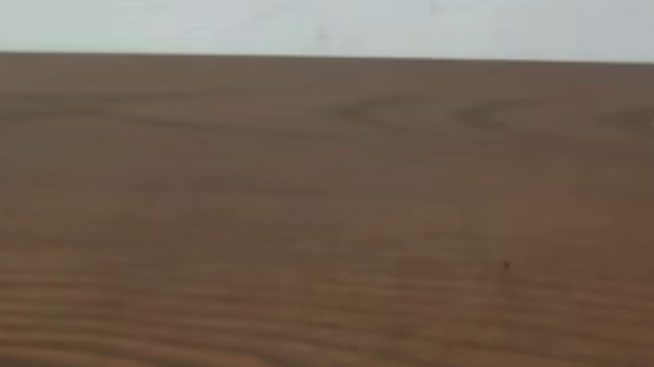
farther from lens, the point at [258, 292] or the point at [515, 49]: The point at [515, 49].
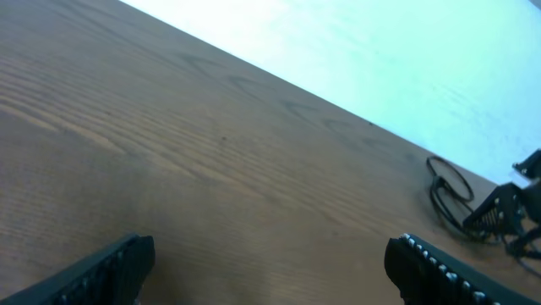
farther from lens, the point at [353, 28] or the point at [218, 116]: The point at [353, 28].
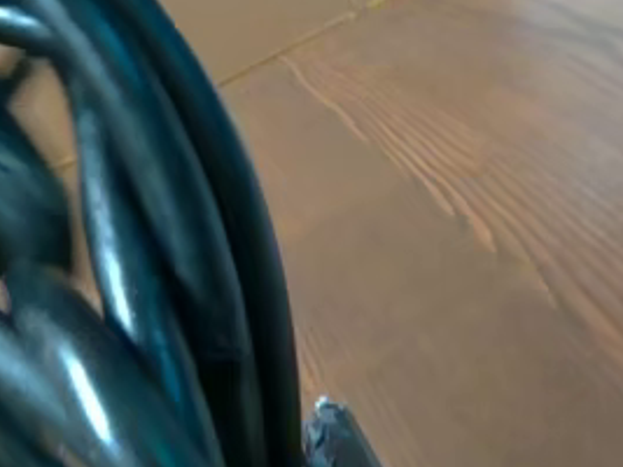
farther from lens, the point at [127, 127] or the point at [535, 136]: The point at [535, 136].
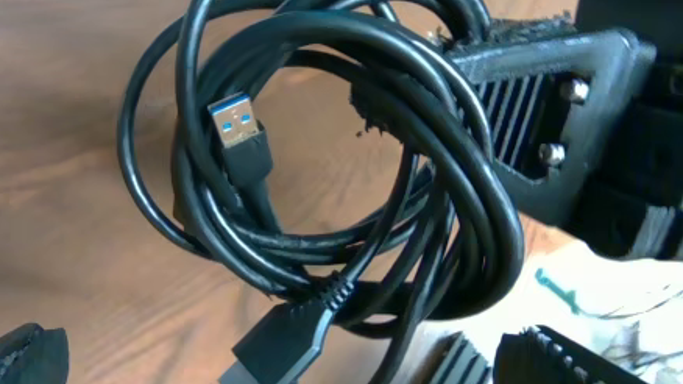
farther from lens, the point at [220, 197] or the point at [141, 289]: The point at [141, 289].
